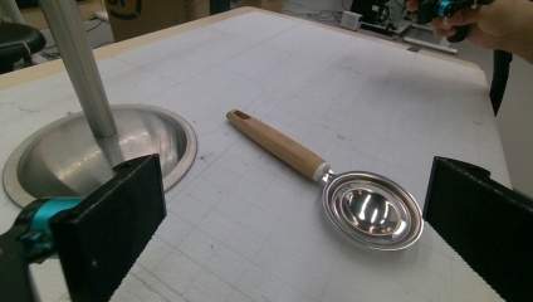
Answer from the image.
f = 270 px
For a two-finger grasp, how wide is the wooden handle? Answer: To grasp the wooden handle, the gripper must open about 1.9 centimeters.
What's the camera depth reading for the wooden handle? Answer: From the look of it, the wooden handle is 23.7 centimeters from the camera.
